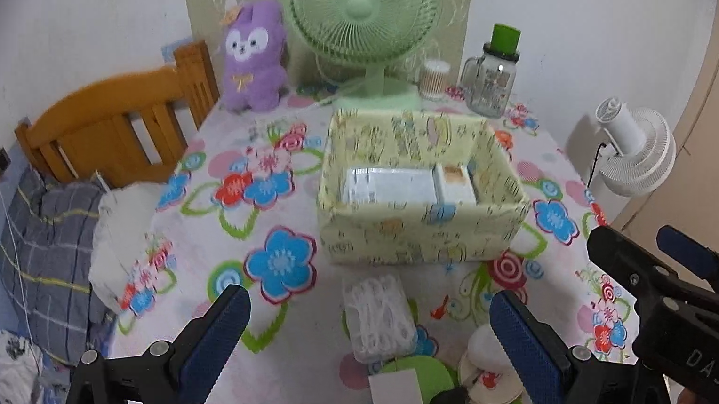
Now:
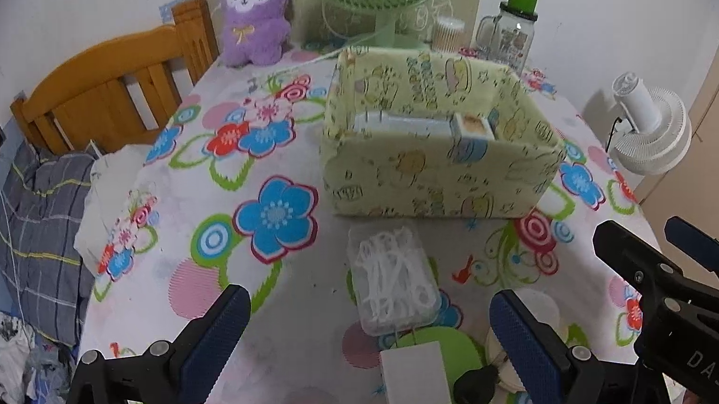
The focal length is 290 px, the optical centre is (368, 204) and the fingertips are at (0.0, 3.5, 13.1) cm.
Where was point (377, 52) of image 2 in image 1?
[365, 113]
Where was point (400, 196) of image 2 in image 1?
[385, 249]
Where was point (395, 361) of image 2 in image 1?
[380, 384]
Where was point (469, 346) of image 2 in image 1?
[443, 371]
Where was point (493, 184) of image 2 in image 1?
[464, 237]
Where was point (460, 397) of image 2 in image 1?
out of view
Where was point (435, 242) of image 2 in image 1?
[416, 285]
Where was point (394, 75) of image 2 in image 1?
[381, 133]
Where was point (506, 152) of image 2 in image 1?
[472, 213]
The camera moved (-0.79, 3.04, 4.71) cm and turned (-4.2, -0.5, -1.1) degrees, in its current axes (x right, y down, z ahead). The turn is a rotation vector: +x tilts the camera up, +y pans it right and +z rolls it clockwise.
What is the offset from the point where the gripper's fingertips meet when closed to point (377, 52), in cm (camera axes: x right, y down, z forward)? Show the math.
Same point in image 1: (365, 113)
Lens distortion: too large to triangulate
Estimated depth ~ 27.8 cm
Right of the camera ~ 1.0 cm
Down from the camera ~ -16.2 cm
From the fingertips = (right, down, depth) - fingertips = (1.0, -16.2, 27.8) - (0.0, 3.5, 13.1) = (1.0, -19.7, 14.7) cm
Is that point where the fingertips would close? no
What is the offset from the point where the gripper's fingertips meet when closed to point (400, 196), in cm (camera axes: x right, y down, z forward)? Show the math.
Same point in image 1: (385, 249)
Lens distortion: small
Corrected for the turn = (385, 249) rotated by (4.2, 0.5, 1.1) degrees = (387, 228)
Disparity in y = 228 - 196 = 32 px
Pixels from centre = 228 - 204 = 24 px
Depth = (focal length * move down - pixels from centre * move ahead) / disparity = (290 * 3.04 - 24 * 4.71) / 32 = (881.6 - 113.04) / 32 = 768.56 / 32 = 24.0 cm
Right of the camera = (x - centre x) * depth / focal length = (400 - 368) * 24.0 / 290 = 2.6 cm
Down from the camera = (y - centre y) * depth / focal length = (196 - 204) * 24.0 / 290 = -0.7 cm
From the fingertips = (right, down, depth) - fingertips = (2.6, -0.7, 24.0) - (0.0, 3.5, 13.1) = (2.6, -4.2, 10.9) cm
Is that point where the fingertips would close? no
